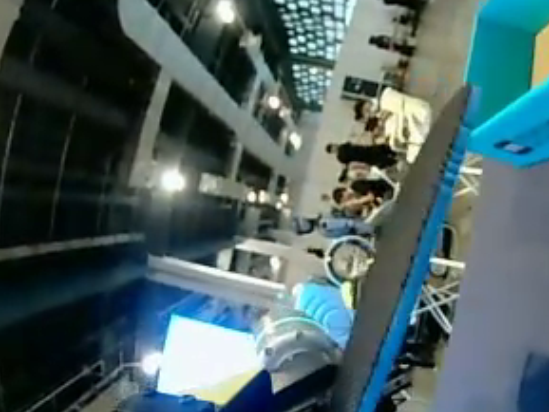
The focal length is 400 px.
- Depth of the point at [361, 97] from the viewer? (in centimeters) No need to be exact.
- 718 cm
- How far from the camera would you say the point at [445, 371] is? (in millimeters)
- 812 mm
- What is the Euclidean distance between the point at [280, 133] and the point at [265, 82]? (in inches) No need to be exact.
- 47 in
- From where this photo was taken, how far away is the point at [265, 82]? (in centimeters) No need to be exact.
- 846 cm
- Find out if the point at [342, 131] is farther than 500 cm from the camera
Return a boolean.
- true
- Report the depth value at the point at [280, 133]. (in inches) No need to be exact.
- 335 in
